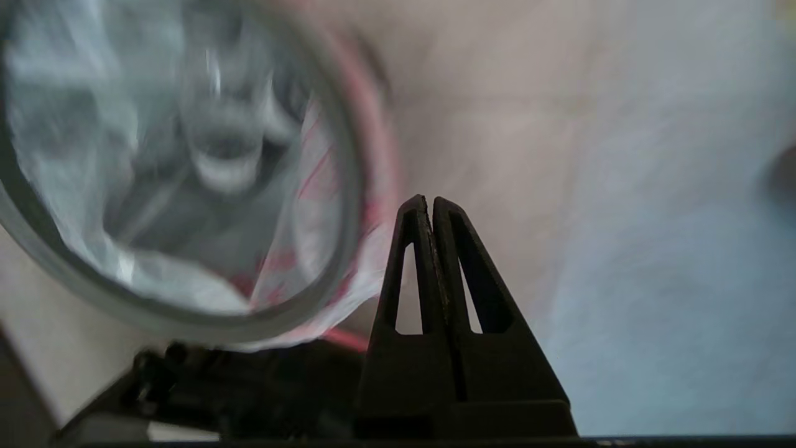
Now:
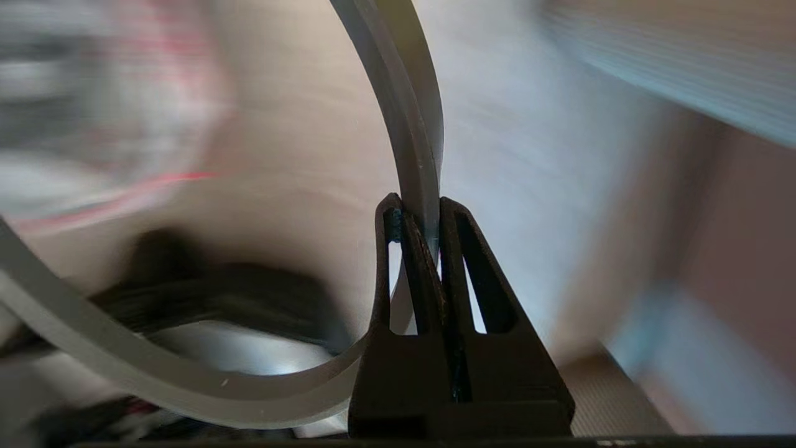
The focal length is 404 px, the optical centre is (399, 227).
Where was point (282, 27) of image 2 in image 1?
[464, 144]
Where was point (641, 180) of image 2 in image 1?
out of view
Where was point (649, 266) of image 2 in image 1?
out of view
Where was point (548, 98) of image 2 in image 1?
[751, 283]
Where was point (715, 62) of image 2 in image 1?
out of view
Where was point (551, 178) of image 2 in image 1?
[725, 372]
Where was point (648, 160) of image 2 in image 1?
out of view
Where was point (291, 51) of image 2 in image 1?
[465, 168]
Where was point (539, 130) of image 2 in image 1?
[726, 316]
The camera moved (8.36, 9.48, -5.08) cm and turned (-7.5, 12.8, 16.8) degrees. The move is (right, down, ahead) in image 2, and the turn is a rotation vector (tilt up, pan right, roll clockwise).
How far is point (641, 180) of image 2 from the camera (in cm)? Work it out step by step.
In image 1: out of view, so can't triangulate
Estimated depth ≈ 80.3 cm
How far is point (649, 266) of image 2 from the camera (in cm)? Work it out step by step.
In image 1: out of view, so can't triangulate
Estimated depth ≈ 94.8 cm
